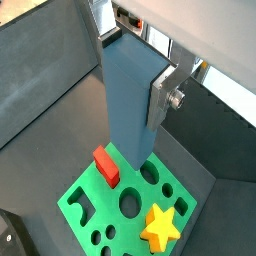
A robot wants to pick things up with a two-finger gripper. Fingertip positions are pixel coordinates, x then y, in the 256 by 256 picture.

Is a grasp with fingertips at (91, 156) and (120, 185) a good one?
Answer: Yes

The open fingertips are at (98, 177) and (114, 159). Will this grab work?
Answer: Yes

